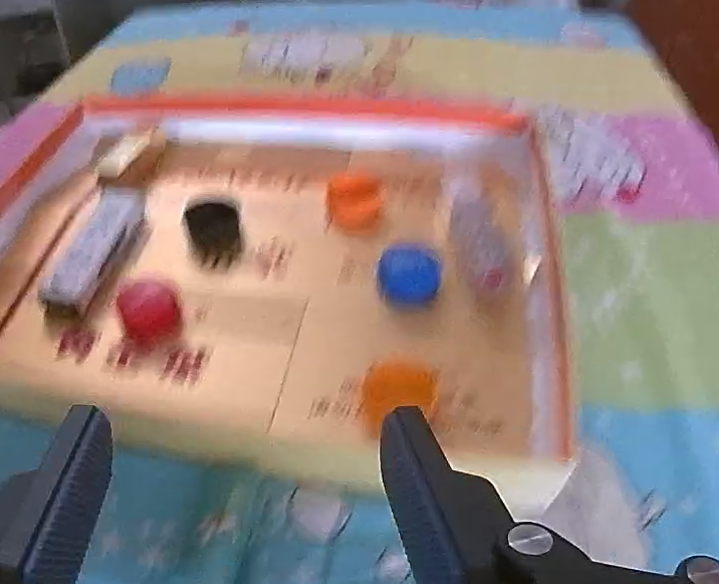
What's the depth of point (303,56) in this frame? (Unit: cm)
Its depth is about 49.3cm.

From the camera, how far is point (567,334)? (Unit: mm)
232mm from the camera.

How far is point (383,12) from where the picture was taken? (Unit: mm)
The camera is 574mm from point (383,12).

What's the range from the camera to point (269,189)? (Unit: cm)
34.9cm or so.

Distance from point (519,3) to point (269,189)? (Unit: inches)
approx 53.0in

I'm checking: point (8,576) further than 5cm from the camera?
yes

